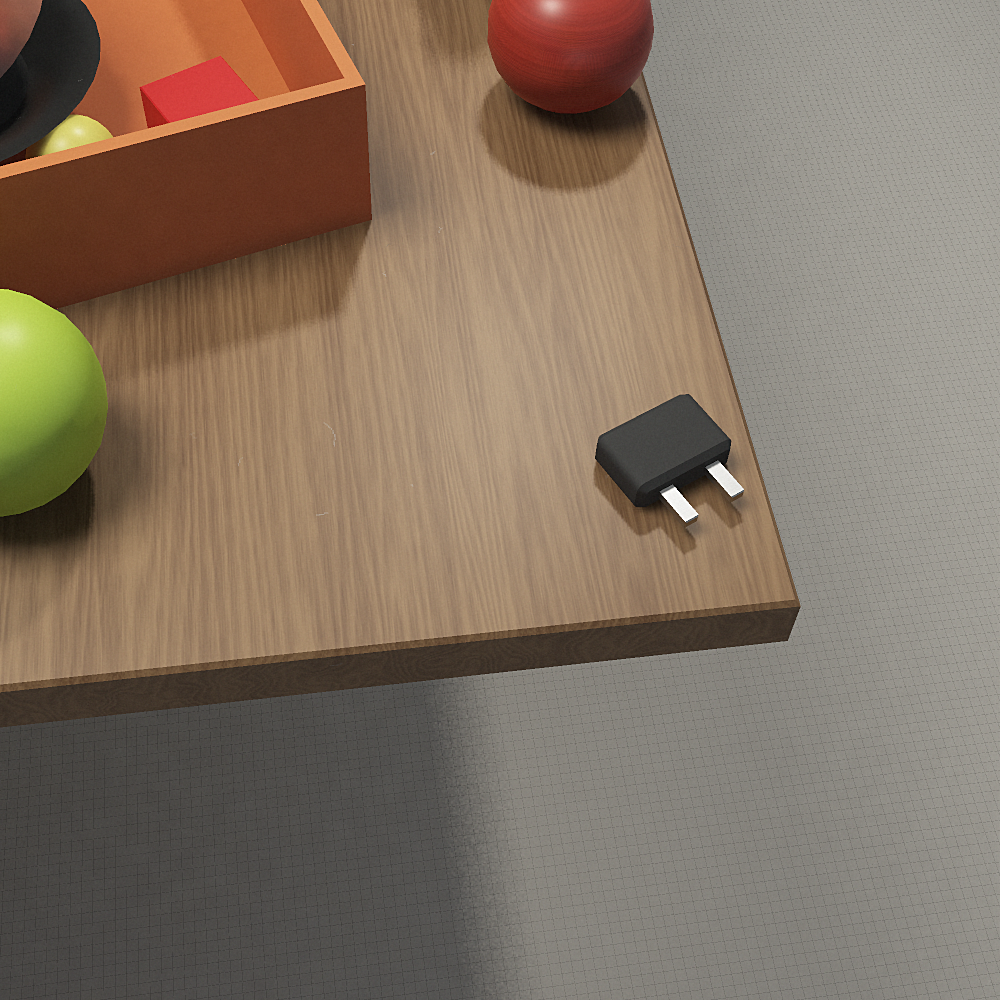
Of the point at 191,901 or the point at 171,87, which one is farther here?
the point at 191,901

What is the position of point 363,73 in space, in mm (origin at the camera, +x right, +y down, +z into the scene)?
(-65, -204, 727)

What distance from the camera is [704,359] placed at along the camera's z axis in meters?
0.632

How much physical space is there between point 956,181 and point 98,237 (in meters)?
1.589

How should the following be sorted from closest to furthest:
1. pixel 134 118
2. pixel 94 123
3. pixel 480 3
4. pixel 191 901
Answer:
pixel 94 123 → pixel 134 118 → pixel 480 3 → pixel 191 901

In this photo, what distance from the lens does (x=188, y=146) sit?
23.53 inches

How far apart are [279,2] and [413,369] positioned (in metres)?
0.186

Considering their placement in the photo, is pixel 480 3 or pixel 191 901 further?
pixel 191 901

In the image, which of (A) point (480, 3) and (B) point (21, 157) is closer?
(B) point (21, 157)

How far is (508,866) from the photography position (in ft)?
4.675

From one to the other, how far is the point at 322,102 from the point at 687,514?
0.220m

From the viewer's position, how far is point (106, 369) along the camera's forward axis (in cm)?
61.8

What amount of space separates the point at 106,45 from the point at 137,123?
0.192 ft

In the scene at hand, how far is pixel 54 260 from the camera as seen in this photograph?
24.20 inches

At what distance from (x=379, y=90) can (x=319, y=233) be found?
0.098 m

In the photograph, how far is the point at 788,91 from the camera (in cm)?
206.9

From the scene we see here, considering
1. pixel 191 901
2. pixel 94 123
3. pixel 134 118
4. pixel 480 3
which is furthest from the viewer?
pixel 191 901

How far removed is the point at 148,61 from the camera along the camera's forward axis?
0.722m

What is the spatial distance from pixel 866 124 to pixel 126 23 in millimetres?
1487

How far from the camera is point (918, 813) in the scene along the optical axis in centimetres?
146.9

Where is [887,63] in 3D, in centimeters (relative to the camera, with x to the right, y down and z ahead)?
(53.7, -60.5, 211.0)

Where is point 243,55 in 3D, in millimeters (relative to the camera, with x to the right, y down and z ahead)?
(-123, -212, 727)

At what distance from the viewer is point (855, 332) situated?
1.822 metres
